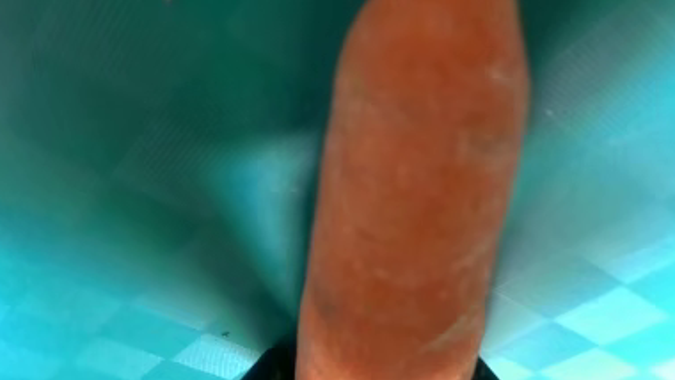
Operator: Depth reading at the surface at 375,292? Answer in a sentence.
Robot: In camera coordinates, the surface at 375,292 has a depth of 6 cm.
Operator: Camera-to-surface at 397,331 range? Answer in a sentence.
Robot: The z-distance from the camera to the surface at 397,331 is 7 cm.
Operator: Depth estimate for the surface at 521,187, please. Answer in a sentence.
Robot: Looking through the camera, the surface at 521,187 is about 7 cm away.
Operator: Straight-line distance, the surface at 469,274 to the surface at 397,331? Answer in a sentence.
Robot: The distance of the surface at 469,274 from the surface at 397,331 is about 1 cm.
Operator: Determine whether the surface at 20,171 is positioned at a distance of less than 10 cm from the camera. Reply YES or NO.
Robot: YES.
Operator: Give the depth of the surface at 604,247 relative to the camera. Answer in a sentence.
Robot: In this image, the depth of the surface at 604,247 is roughly 7 cm.
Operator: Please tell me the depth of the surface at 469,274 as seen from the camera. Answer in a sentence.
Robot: Seen from the camera, the surface at 469,274 lies at a depth of 6 cm.
